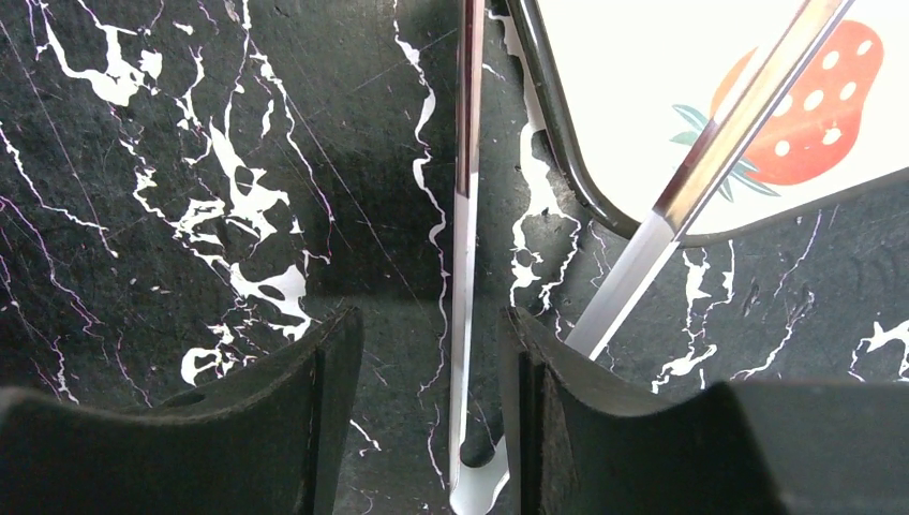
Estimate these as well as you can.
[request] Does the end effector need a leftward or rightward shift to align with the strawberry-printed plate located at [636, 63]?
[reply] Right
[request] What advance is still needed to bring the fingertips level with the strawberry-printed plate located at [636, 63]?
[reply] Approx. 4.8 centimeters
